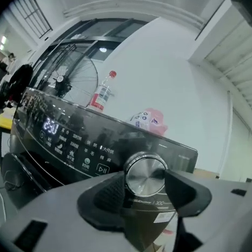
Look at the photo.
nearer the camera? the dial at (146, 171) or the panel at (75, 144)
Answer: the dial
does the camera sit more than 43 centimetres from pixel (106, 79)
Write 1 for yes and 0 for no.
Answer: 0
